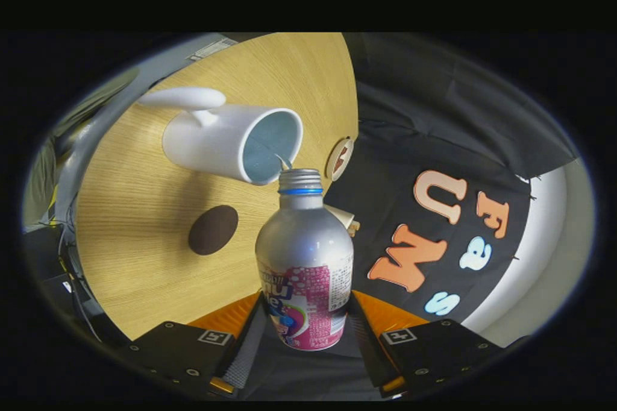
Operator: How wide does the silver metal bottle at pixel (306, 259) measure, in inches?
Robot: approximately 2.4 inches
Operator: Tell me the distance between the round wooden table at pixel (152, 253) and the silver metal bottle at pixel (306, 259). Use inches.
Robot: approximately 7.2 inches
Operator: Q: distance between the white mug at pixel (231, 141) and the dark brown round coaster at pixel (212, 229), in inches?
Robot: approximately 7.1 inches
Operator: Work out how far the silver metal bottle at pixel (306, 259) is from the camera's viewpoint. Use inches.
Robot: approximately 4.2 inches
